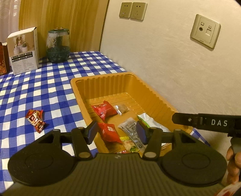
Judging by depth only, is the orange ribbed tray near (x=105, y=82) nearer to the viewer than the spot at (x=106, y=20)?
Yes.
Judging by depth only, is the spot at (x=72, y=52) nearer to the viewer than the spot at (x=162, y=28)?
No.
Judging by depth only, is the spot at (x=92, y=17) nearer to the viewer than the spot at (x=173, y=71)?
No.
Judging by depth only, is the spot at (x=41, y=44) nearer to the viewer than the spot at (x=58, y=145)?
No.
Could you work out the distance between the orange ribbed tray near (x=105, y=82) and the spot at (x=173, y=71)? Measure in cm.
The orange ribbed tray near (x=105, y=82) and the spot at (x=173, y=71) are 22.9cm apart.
Please estimate how far the spot at (x=106, y=20) lies from the spot at (x=41, y=44). Measure in cm.
The segment joining the spot at (x=106, y=20) and the spot at (x=41, y=44) has a length of 39.9cm.
